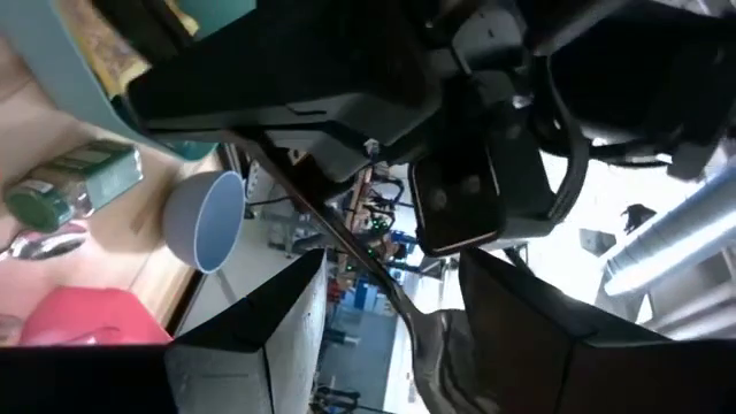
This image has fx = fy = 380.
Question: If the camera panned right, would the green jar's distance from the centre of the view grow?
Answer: yes

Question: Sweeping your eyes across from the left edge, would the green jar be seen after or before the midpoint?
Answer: before

